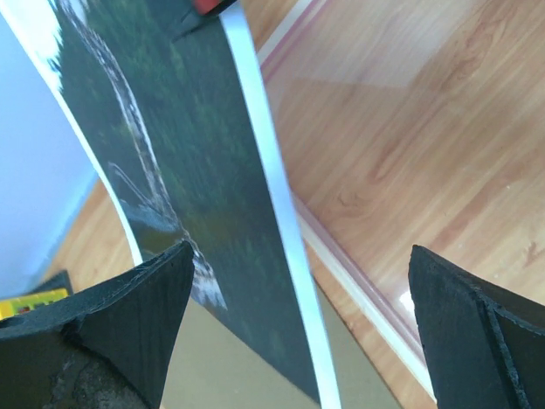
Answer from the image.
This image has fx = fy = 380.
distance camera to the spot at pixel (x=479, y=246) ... 0.336 m
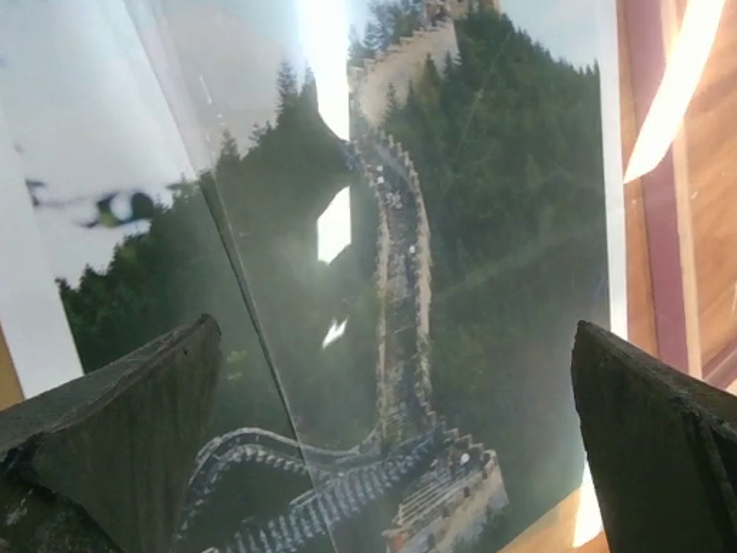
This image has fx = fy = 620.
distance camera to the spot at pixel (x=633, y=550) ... 0.109 m
